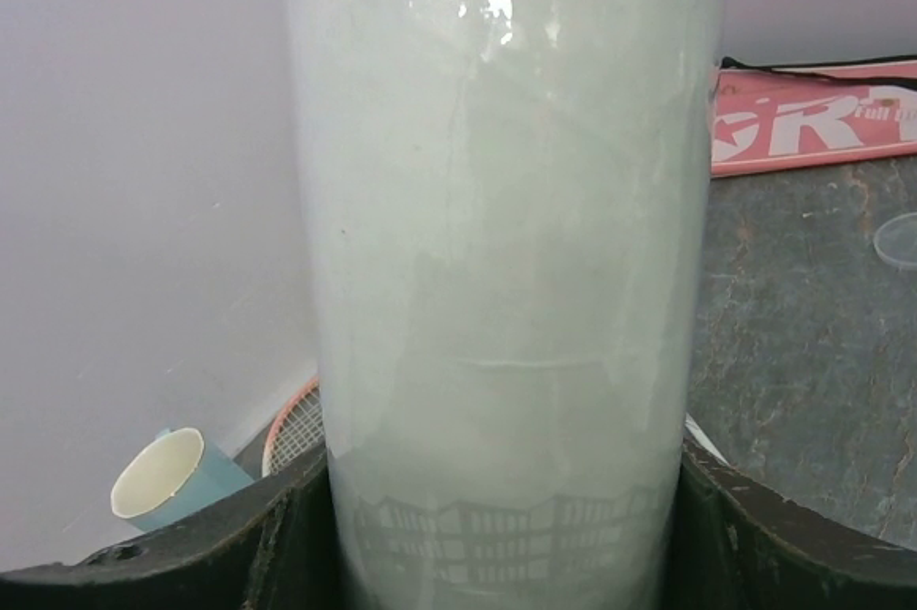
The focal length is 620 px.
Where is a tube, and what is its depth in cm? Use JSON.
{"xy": [503, 131], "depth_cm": 7.4}
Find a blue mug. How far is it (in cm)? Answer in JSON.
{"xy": [181, 474], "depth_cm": 49.6}
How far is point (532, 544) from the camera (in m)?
0.091
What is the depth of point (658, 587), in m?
0.110
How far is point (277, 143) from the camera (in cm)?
61.9
